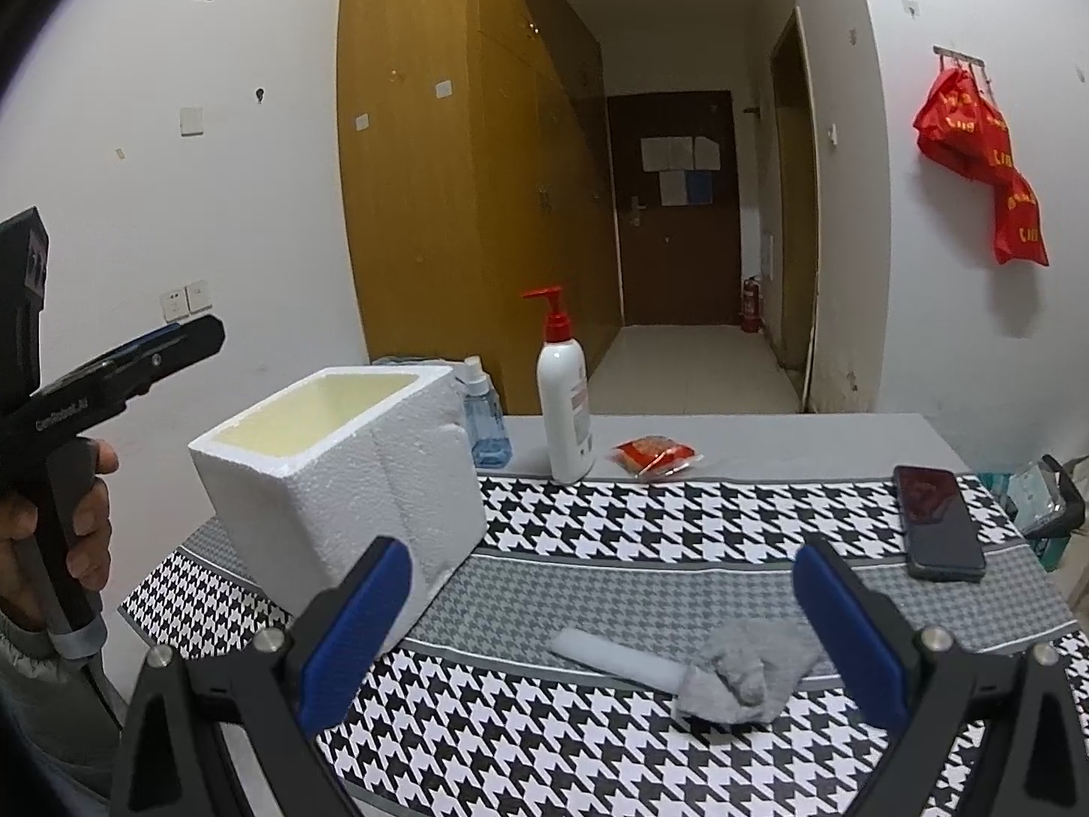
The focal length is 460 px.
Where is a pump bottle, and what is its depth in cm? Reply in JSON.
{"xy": [567, 409], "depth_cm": 44.6}
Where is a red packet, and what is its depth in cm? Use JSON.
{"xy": [656, 458], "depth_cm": 46.4}
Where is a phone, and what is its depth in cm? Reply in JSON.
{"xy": [937, 521], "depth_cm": 32.8}
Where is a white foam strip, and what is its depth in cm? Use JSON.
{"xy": [616, 656], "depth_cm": 26.6}
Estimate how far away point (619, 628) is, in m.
0.299
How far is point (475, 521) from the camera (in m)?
0.390
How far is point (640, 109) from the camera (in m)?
3.239
